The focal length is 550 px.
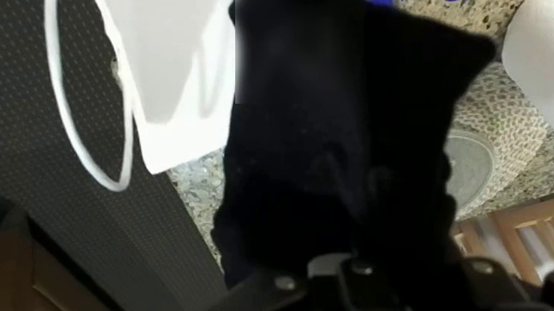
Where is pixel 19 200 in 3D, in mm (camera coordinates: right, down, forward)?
(-872, 154, 1879)

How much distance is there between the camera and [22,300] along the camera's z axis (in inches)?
66.92

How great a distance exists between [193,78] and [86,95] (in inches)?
53.67

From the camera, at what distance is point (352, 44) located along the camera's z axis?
0.137 meters

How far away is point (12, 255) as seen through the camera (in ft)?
5.932

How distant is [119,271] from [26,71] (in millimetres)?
1021

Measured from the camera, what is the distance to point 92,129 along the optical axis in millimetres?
1726

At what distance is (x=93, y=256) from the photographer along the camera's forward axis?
218.0 centimetres

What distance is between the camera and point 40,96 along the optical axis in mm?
1612

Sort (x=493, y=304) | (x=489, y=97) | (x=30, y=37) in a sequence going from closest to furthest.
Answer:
(x=493, y=304) < (x=489, y=97) < (x=30, y=37)

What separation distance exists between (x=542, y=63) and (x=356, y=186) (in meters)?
0.503

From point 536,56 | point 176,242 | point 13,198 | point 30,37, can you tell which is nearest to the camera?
point 536,56

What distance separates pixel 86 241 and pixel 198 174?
1.608 m

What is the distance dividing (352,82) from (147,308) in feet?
8.479

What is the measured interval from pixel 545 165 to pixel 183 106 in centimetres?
68.1

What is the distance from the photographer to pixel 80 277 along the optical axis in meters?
2.248

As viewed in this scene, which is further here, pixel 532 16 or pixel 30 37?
pixel 30 37

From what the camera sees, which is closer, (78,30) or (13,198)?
(78,30)

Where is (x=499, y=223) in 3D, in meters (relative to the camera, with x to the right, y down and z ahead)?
(0.517, 0.158, 1.245)

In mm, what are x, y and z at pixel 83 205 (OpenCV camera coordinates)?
(-684, 180, 1962)

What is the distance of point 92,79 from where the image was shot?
1603mm

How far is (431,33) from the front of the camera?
0.443 feet

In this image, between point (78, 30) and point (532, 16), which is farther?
point (78, 30)
